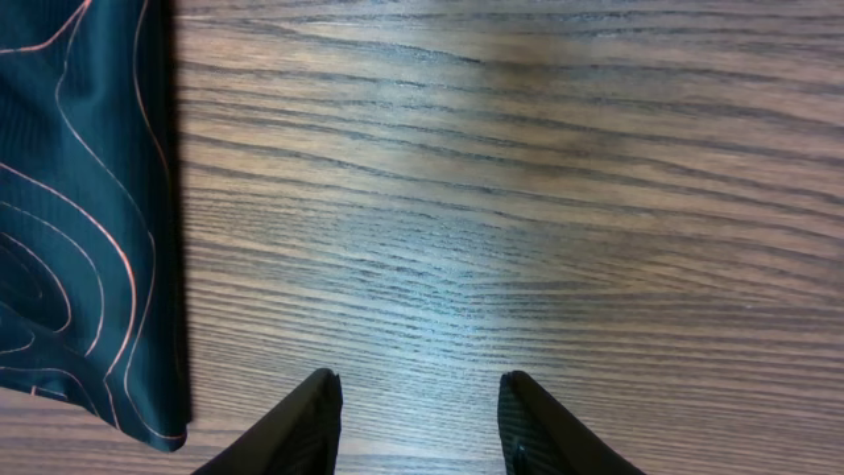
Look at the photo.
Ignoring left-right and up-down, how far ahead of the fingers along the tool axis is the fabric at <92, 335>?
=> Roughly 59 mm ahead of the tips.
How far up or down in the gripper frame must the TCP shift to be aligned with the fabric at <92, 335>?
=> The gripper should go 31 mm down.
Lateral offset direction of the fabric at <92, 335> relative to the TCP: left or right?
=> Left, no doubt.
